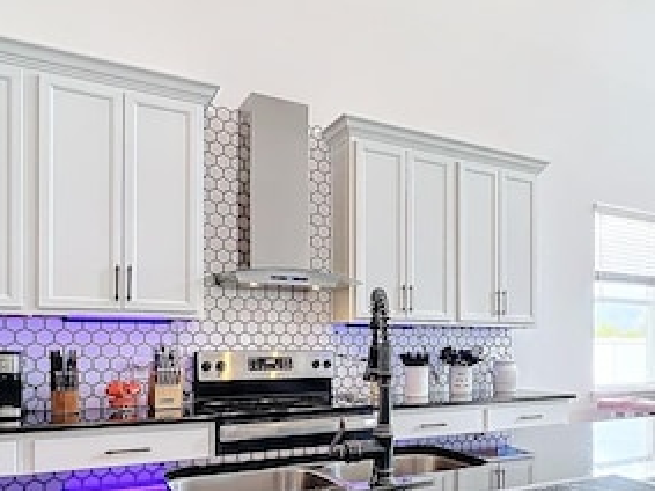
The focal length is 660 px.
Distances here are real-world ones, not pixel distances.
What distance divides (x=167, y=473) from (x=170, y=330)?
1961 millimetres

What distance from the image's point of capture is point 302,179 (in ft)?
12.0

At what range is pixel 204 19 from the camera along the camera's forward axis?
3.92 meters

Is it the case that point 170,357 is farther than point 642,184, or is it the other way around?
point 642,184

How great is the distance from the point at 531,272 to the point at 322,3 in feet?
6.60

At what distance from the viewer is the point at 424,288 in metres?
3.76

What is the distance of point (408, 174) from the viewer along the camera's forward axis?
12.4 feet

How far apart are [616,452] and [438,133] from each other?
9.86 ft

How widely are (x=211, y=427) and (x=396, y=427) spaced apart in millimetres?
913

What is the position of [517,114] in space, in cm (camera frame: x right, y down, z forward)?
(136, -91, 464)

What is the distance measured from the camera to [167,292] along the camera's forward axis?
3.22 meters

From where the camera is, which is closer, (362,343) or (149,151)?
(149,151)

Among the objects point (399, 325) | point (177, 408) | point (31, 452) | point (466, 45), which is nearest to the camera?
point (31, 452)

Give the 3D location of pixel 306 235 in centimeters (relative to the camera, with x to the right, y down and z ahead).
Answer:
(-7, -3, 358)

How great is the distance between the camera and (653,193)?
5065mm

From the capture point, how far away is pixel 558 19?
16.1 feet

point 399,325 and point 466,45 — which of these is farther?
point 466,45

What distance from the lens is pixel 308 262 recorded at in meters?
3.62

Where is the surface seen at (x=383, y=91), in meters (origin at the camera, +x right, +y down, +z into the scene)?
(0.39, -0.92, 4.27)

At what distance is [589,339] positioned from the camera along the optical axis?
4556 mm

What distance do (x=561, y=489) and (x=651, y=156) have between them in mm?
4643

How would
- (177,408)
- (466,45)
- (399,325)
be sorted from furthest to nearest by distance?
(466,45) → (399,325) → (177,408)

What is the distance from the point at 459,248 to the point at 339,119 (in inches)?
38.5
